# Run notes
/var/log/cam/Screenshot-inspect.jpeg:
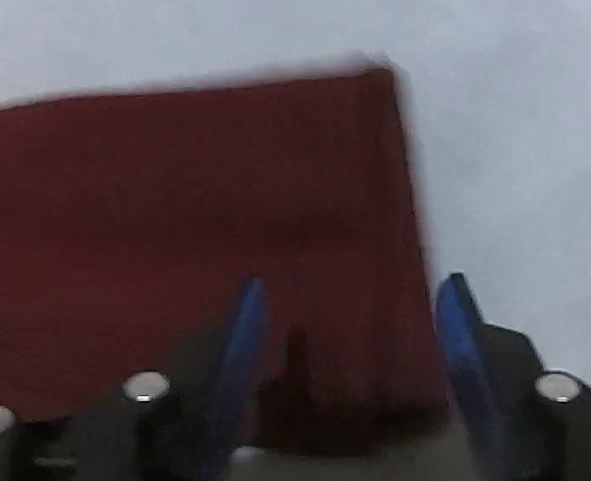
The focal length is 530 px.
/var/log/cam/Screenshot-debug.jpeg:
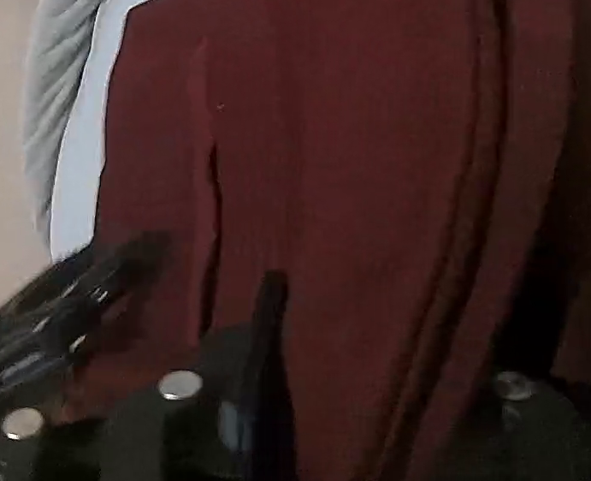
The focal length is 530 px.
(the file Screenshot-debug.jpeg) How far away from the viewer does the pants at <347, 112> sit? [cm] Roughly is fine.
Approximately 9 cm.
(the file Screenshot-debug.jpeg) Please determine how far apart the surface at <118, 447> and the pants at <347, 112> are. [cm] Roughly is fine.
roughly 7 cm
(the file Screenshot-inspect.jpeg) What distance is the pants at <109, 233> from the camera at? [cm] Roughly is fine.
The camera is 20 cm from the pants at <109, 233>.
